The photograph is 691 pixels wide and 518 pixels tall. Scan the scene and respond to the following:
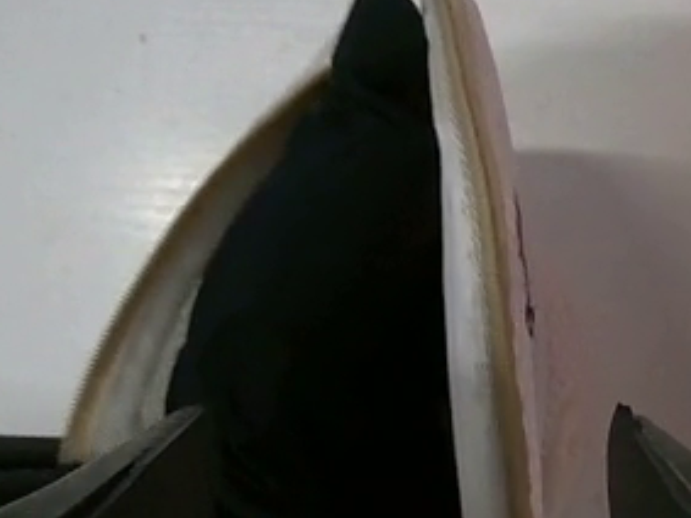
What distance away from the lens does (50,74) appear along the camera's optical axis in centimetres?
42.1

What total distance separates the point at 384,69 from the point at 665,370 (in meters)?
0.168

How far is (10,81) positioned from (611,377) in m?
0.291

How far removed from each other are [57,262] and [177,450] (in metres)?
0.293

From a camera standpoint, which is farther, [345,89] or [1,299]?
[1,299]

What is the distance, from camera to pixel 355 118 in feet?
0.624

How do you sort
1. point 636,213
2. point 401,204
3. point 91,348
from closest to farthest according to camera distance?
point 401,204 < point 636,213 < point 91,348

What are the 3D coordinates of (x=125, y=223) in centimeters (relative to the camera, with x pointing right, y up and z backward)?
(-8.8, 1.3, -39.2)

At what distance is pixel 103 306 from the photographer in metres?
0.389

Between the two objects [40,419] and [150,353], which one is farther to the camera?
[40,419]

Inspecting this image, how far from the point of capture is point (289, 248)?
0.620 ft

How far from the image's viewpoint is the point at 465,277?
0.153 m

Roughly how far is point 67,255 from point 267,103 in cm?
10.7

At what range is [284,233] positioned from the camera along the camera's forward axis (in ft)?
0.625

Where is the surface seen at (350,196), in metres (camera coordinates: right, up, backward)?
(0.002, 0.012, -0.188)

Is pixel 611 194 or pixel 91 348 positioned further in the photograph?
pixel 91 348

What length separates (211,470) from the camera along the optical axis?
0.146 meters

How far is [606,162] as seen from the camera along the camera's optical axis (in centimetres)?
32.0

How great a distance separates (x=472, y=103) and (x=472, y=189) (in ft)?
0.057

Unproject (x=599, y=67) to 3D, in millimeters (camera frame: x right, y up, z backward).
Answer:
(91, 67, -327)

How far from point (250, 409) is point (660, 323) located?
169 millimetres

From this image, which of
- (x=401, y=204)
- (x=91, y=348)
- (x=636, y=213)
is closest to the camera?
(x=401, y=204)

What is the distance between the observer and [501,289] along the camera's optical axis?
15.2 centimetres
